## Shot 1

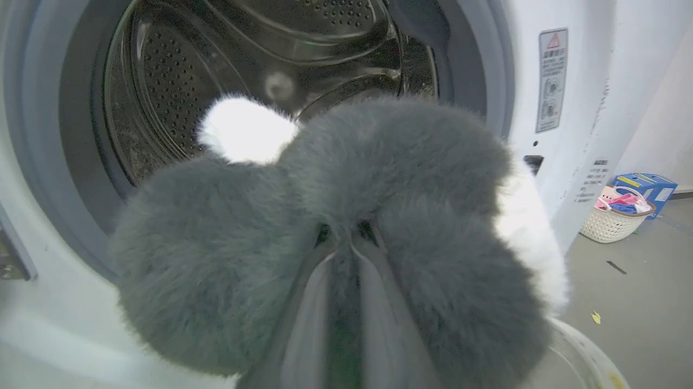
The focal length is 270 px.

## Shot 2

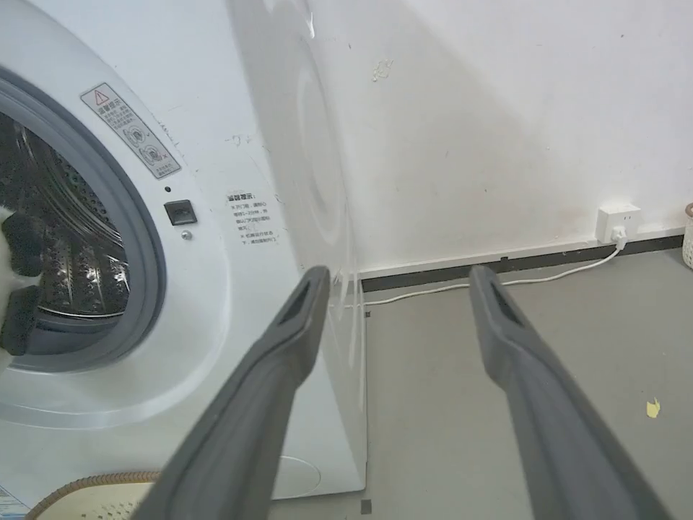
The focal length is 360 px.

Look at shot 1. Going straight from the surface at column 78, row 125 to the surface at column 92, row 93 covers 31 mm.
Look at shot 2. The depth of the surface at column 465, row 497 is 495 mm.
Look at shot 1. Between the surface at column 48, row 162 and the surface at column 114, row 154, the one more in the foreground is the surface at column 48, row 162.
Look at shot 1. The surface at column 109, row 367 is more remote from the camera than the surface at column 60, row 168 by 69 mm.
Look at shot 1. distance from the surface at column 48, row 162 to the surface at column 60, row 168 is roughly 7 mm
